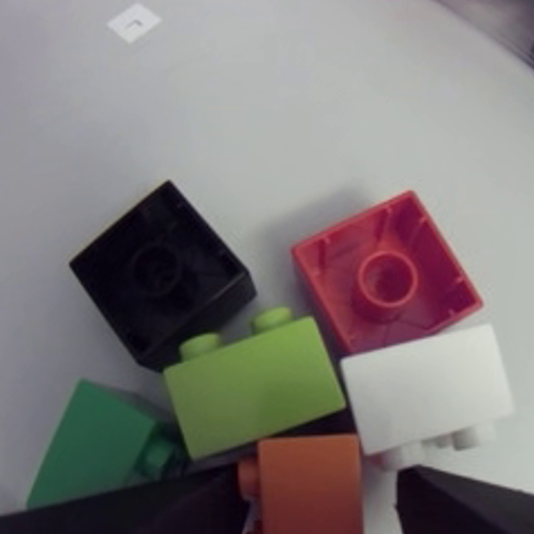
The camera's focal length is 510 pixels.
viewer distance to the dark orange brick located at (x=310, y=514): 11.7 centimeters.
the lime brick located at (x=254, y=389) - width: 2.0 centimeters.
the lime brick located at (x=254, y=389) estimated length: 3.1 centimeters.
